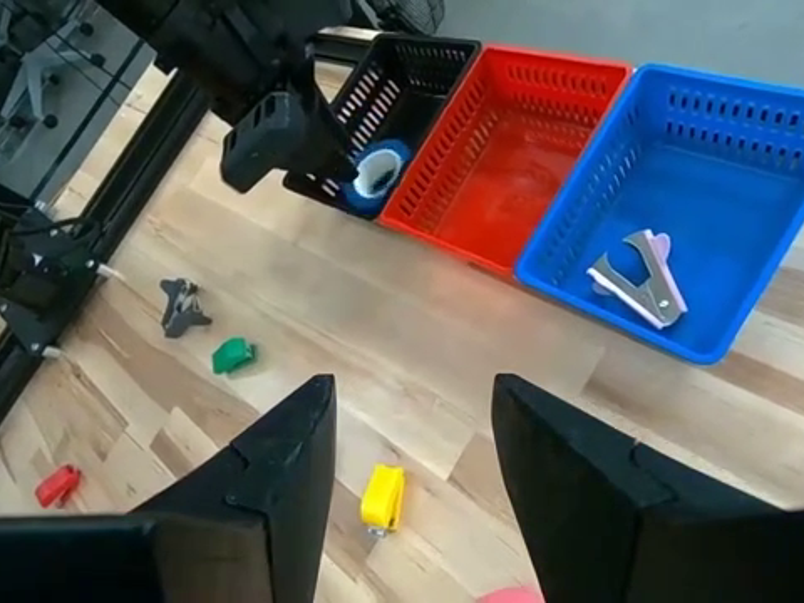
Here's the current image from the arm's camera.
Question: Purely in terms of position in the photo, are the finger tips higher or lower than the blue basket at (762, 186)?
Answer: In the photo, the finger tips appear lower than the blue basket at (762, 186).

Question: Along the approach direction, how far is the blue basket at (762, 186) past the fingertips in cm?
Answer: Around 22.6 centimetres forward.

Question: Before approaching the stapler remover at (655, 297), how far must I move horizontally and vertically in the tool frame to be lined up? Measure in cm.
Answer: It's 15.5 centimetres right and 5.3 centimetres down.

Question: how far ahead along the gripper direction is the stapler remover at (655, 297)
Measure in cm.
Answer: Around 20.1 centimetres to go.

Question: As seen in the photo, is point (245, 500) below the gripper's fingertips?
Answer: Yes.

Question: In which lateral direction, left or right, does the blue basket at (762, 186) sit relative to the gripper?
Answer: Should be right.

